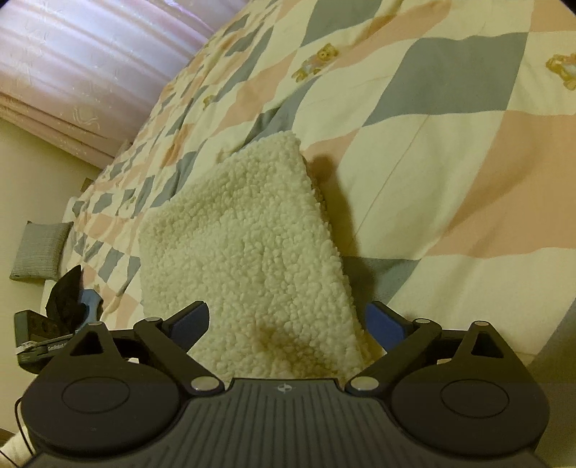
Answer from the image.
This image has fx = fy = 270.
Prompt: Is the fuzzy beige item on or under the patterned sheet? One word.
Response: on

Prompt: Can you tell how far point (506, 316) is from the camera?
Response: 4.4 inches

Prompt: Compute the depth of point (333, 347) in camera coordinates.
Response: 6.5 inches

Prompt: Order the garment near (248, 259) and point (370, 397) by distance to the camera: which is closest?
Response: Point (370, 397)

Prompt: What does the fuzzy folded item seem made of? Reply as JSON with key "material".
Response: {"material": "fabric"}

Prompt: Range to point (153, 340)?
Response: 3.0 inches

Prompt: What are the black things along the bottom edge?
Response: gripper fingers

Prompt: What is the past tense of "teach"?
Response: taught

